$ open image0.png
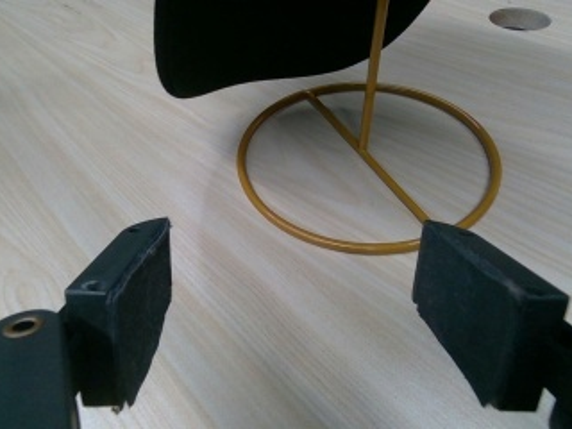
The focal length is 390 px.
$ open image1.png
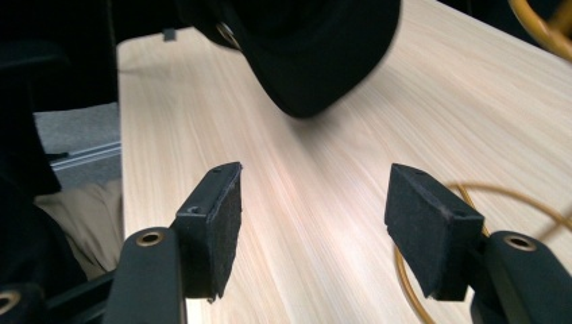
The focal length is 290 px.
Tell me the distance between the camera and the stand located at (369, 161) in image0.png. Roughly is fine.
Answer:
It's about 25 centimeters away.
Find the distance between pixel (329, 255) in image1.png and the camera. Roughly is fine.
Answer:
About 24 centimeters.
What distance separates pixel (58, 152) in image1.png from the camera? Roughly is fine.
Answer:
119 centimeters from the camera.
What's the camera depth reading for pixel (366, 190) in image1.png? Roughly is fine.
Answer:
That's 28 centimeters.
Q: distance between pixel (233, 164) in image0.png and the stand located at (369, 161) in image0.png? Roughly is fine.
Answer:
Best guess: 9 centimeters.
